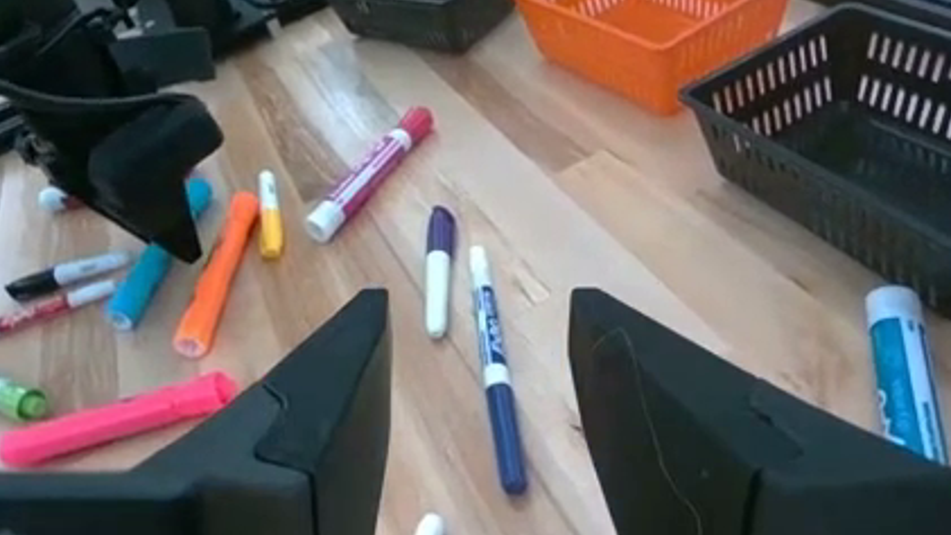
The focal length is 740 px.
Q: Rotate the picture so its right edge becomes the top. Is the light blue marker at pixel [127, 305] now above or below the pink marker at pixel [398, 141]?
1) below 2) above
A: 1
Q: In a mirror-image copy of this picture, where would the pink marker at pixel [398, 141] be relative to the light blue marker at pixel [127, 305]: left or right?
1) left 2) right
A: 1
